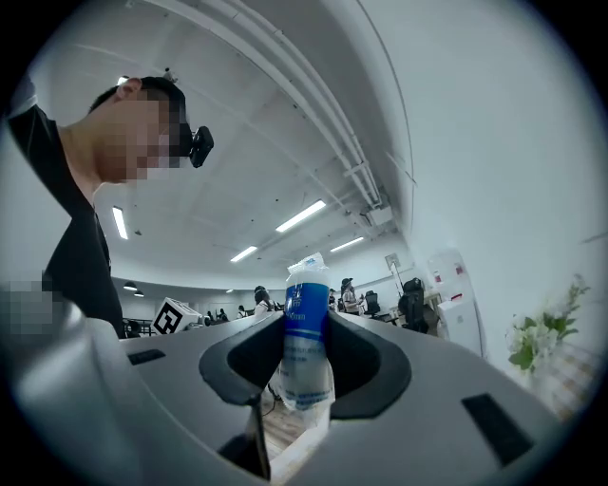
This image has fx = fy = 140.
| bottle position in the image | x=307, y=335 |
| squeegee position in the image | not in frame |
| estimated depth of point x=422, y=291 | 1.61 meters |
